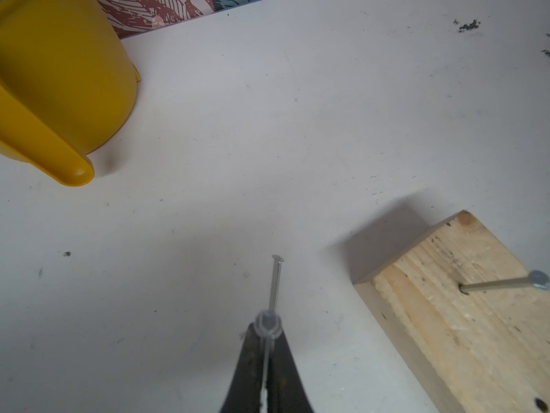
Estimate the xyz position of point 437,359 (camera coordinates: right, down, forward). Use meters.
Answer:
(0.084, 0.074, 0.126)

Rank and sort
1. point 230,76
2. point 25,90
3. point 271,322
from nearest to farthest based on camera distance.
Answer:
point 271,322, point 25,90, point 230,76

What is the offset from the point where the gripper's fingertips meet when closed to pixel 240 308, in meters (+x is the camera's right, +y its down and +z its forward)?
(-0.021, 0.023, 0.077)

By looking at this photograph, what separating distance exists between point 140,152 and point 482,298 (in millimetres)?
284

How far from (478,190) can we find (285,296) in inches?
7.01

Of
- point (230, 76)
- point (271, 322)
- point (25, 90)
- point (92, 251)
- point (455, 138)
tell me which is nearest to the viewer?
point (271, 322)

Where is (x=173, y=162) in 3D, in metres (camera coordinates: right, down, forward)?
(-0.099, -0.040, 0.220)

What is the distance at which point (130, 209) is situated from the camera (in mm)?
204

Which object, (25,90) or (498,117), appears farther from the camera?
(498,117)

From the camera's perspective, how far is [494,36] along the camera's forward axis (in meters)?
0.261

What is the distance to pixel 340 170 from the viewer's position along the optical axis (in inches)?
8.29

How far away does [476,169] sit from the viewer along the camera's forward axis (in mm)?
206

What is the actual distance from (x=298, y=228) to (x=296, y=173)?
48 millimetres

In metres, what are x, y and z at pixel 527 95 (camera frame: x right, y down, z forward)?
(0.239, -0.099, 0.231)

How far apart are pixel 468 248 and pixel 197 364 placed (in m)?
0.187

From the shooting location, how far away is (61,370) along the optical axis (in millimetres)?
162

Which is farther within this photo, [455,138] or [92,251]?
[455,138]

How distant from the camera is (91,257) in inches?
7.48

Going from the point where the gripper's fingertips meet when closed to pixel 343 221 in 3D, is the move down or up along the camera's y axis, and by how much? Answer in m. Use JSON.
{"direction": "up", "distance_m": 0.037}

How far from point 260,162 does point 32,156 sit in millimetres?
168

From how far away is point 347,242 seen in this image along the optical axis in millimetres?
188

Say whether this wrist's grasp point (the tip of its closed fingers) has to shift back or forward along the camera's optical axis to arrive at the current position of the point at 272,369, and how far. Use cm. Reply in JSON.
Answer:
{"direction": "back", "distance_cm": 2.4}

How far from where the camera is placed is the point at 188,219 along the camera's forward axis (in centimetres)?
19.9

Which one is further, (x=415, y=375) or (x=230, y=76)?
(x=230, y=76)

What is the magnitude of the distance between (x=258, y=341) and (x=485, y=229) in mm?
152

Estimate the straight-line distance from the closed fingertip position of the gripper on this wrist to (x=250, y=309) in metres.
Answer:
0.081

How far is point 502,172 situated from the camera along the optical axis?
0.204 m
